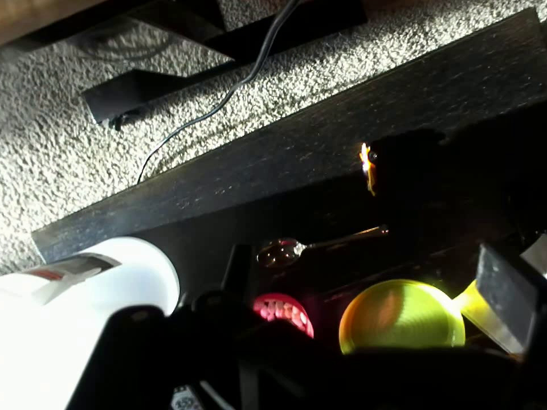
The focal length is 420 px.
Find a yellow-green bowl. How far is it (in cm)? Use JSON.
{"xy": [401, 315], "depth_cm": 65.3}
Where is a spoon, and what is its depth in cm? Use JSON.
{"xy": [280, 254], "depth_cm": 64.7}
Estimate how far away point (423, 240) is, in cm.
61.5
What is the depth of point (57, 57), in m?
1.02
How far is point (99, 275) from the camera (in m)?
0.52
